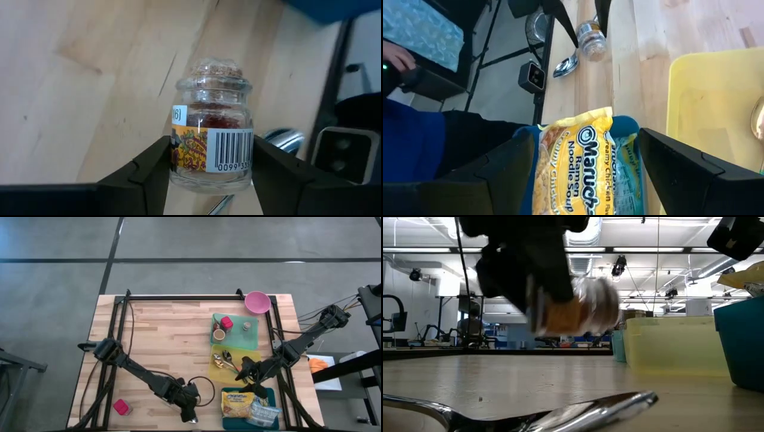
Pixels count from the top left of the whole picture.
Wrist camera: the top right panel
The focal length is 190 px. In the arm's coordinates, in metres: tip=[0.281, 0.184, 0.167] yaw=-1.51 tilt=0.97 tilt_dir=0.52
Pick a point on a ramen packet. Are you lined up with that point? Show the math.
Ramen packet: at (574, 162)
Where the gripper would land if lowered vertically: (656, 175)
Error right in the picture ≈ -0.058 m
Error up in the picture ≈ 0.006 m
Picture right, in the arm's axes = (cos(yaw), sin(yaw)) = (cos(-1.51), sin(-1.51)) = (0.061, -0.998)
Picture up, in the arm's axes = (-sin(yaw), cos(yaw)) = (0.998, 0.061)
Move = error right × picture right + error up × picture up = -0.058 × (0.061, -0.998) + 0.006 × (0.998, 0.061) = (0.002, 0.058) m
New position = tip + move = (0.281, 0.184) + (0.002, 0.058) = (0.283, 0.242) m
Distance to move = √(0.002² + 0.058²) = 0.058 m
Lined up (within 0.02 m)? 0.058 ≥ 0.02, so no
